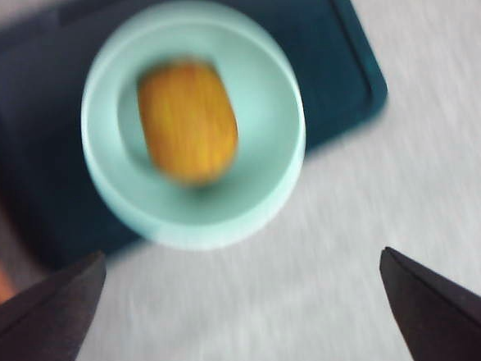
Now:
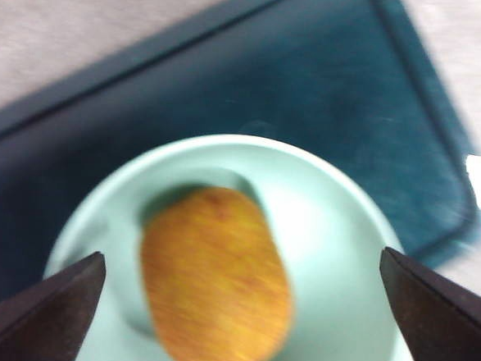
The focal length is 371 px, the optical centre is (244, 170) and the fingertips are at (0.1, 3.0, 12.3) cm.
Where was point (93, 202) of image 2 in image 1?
[104, 64]
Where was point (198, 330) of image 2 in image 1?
[176, 141]
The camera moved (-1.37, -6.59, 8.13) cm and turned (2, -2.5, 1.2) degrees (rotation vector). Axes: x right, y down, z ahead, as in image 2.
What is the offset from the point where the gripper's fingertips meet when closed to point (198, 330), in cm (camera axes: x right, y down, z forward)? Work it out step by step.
Same point in image 1: (176, 141)
Lens distortion: small
Corrected for the turn = (176, 141) rotated by (-2, 2.5, -1.2) degrees = (192, 155)
Shift in y = 155 - 330 = -175 px
Pixels from centre = 155 - 170 = -15 px
Depth = (focal length × move down - pixels from centre × move ahead) / shift = (371 × (-6.59) - (-15) × 8.13) / (-175) = (-2444.89 - (-121.95)) / (-175) = -2322.94 / (-175) = 13.3 cm
Right of the camera = (x - centre x) × depth / focal length = (198 - 244) × 13.3 / 371 = -1.6 cm
Down from the camera = (y - centre y) × depth / focal length = (330 - 170) × 13.3 / 371 = 5.7 cm
Offset = (right, down, depth) - fingertips = (-1.6, 5.7, 13.3) - (0.1, 3.0, 12.3) = (-1.7, 2.7, 1.0) cm
Between the fingers? no
